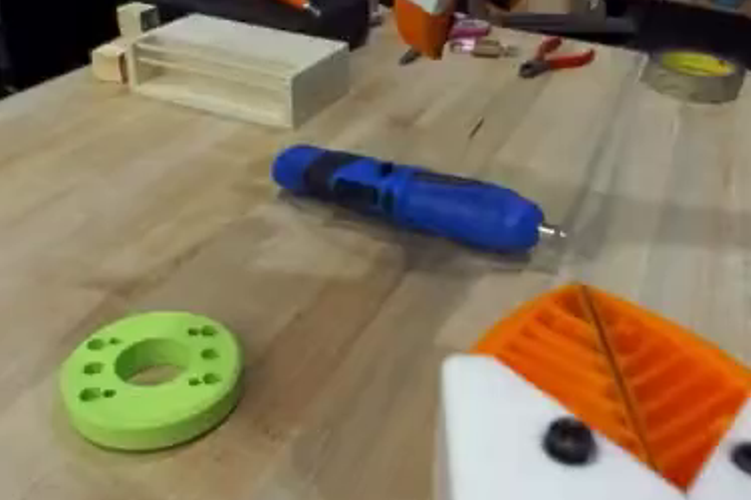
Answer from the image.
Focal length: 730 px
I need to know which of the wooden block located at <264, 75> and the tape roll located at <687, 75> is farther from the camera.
the tape roll
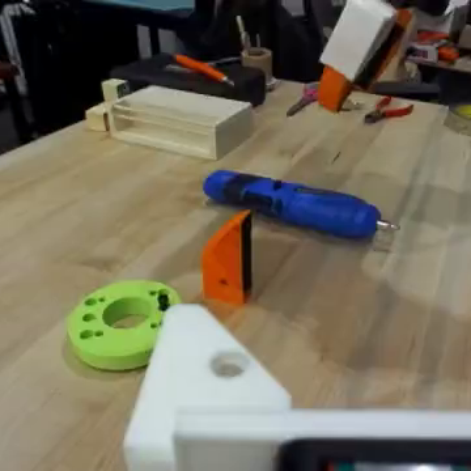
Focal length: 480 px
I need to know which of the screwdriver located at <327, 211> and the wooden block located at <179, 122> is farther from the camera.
the wooden block
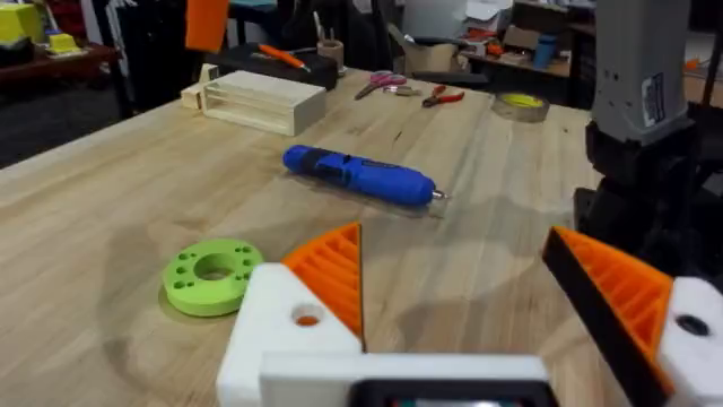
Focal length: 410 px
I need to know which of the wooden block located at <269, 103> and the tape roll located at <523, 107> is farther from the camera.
the tape roll
